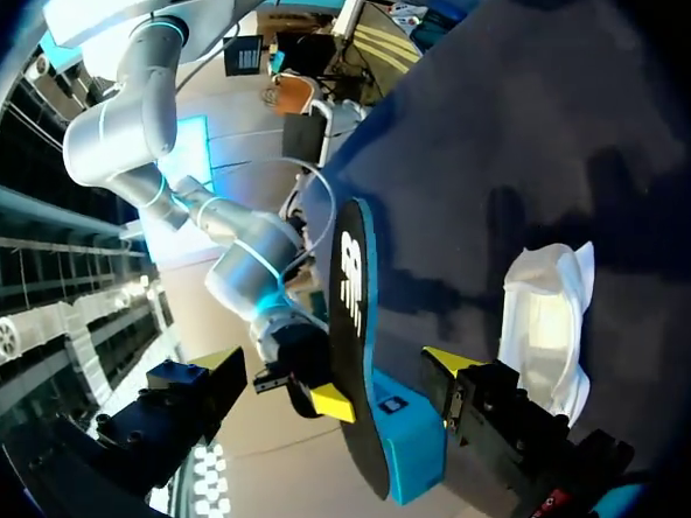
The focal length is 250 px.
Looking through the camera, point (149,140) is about 0.7 feet away.
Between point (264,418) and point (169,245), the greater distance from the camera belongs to point (264,418).
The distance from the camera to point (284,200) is 6.8 feet.
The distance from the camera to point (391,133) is 1.4 feet.
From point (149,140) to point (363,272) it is 1.0 feet.
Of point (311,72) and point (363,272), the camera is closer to point (363,272).
